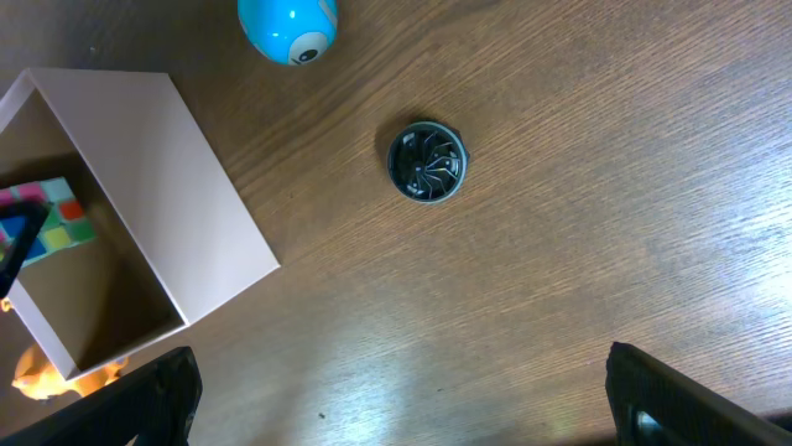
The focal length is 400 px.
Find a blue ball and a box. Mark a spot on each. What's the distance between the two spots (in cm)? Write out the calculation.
Blue ball: pixel (287, 25), depth ≈ 23.0 cm
Box: pixel (100, 129), depth ≈ 26.3 cm
Difference in the image plane ≈ 14.2 cm
Depth difference = 26.3 − 23.0 = 3.3 cm
Straight-line distance = √(difference in the image plane² + depth difference²) = √(14.2² + 3.3²) = 14.6 cm
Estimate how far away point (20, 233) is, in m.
0.30
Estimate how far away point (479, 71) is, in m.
0.25
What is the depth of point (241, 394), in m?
0.43
